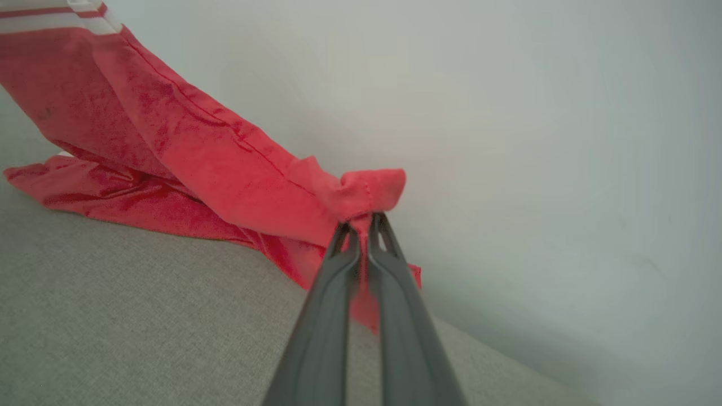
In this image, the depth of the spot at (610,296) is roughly 29.5 cm.
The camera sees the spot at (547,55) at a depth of 20.2 cm.
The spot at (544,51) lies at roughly 20.2 cm from the camera.
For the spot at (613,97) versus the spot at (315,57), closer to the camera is the spot at (613,97).
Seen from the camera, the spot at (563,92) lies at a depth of 21.1 cm.
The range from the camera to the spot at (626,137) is 20.9 cm.
